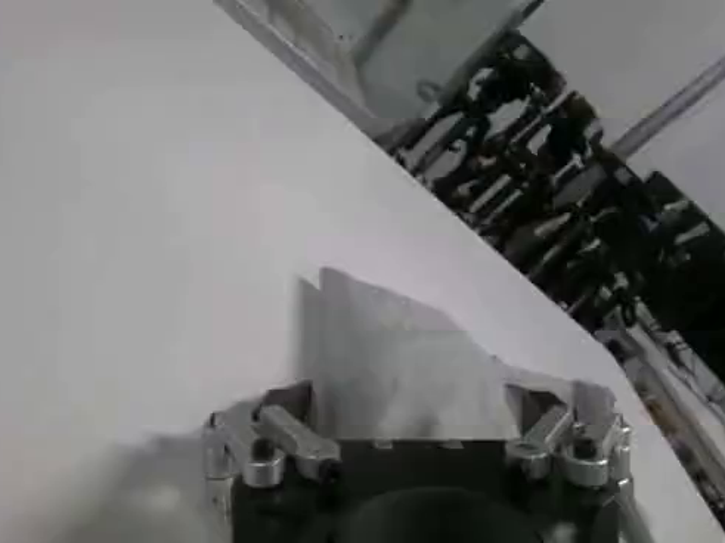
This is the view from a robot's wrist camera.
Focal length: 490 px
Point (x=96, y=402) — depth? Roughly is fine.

It's 16 cm away.

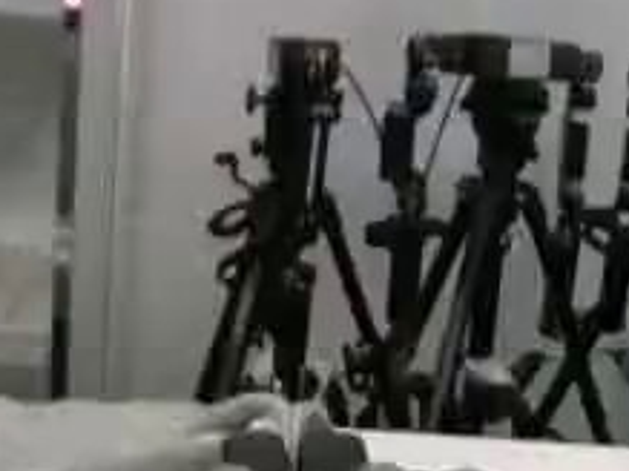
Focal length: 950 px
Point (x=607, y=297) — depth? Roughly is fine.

It's 135 cm away.

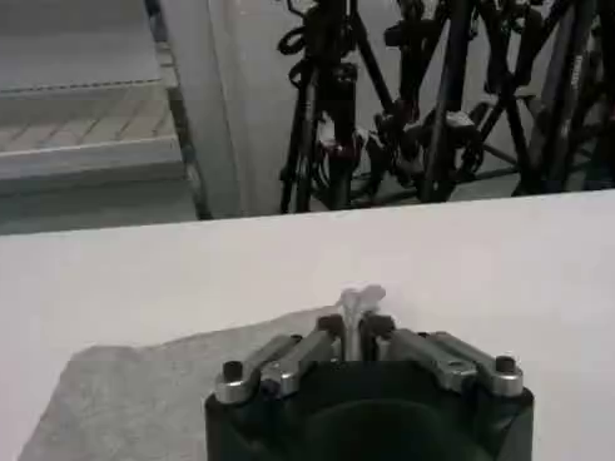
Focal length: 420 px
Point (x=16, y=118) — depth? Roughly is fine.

It's 72 cm away.

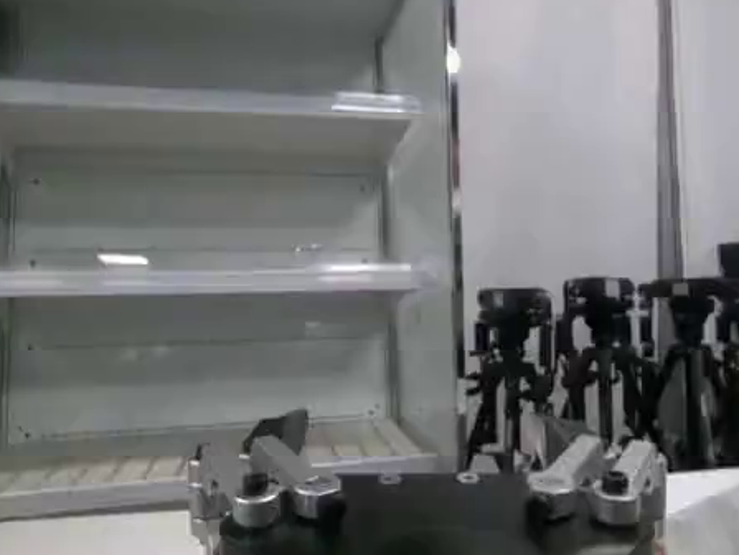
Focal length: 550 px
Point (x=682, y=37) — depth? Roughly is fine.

It's 198 cm away.

